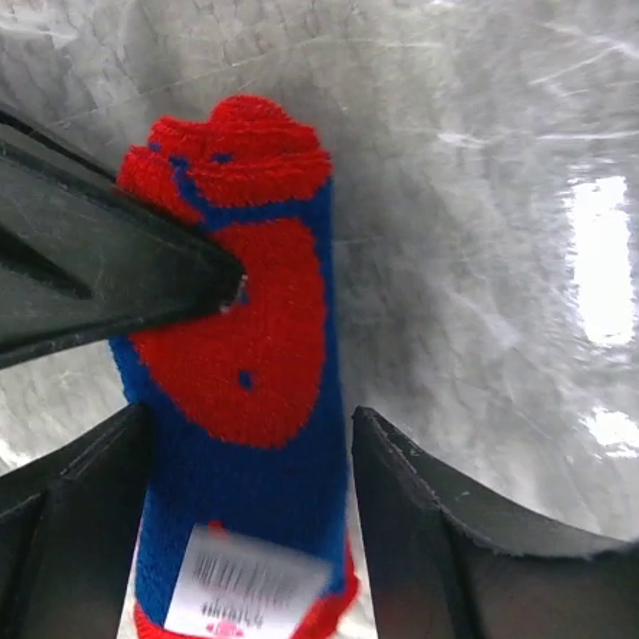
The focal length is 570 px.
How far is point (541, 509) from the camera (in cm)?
16.5
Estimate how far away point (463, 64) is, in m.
0.137
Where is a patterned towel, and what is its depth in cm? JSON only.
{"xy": [250, 361], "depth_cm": 13.5}
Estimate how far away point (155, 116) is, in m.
0.161
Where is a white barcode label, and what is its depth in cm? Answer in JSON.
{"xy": [244, 584], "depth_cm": 14.3}
